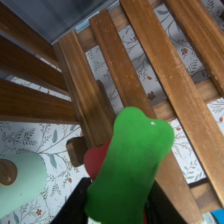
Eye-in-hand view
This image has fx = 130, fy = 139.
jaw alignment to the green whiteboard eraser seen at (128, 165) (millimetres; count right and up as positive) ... (+7, +28)
